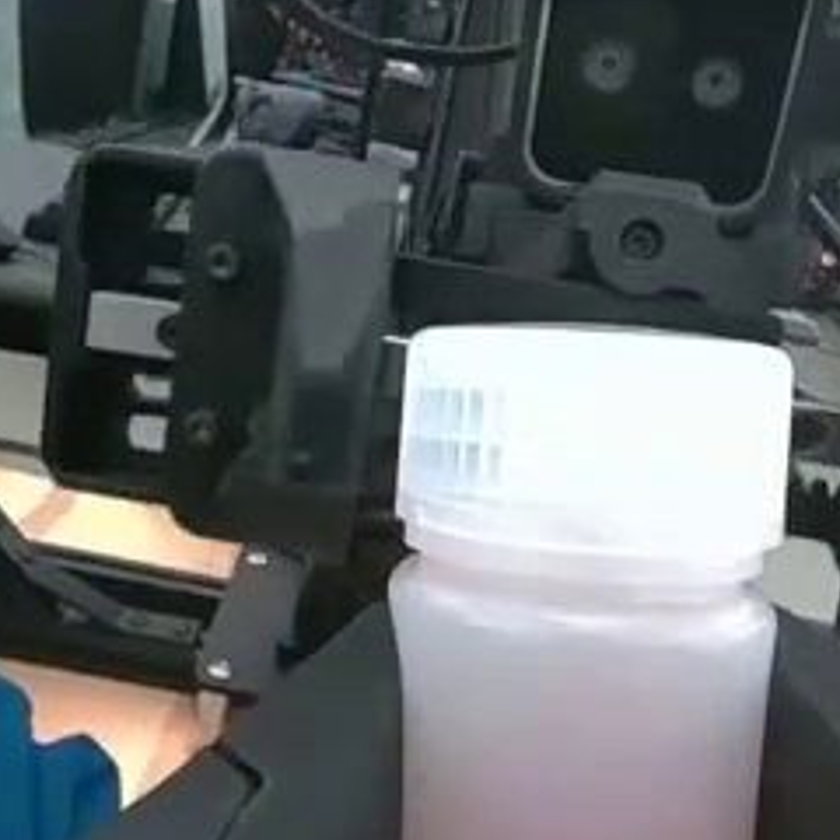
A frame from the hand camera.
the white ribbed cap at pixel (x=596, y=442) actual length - 3.1 centimetres.
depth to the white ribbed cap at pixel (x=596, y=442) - 8.4 centimetres.
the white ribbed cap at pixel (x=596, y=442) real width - 1.7 centimetres.
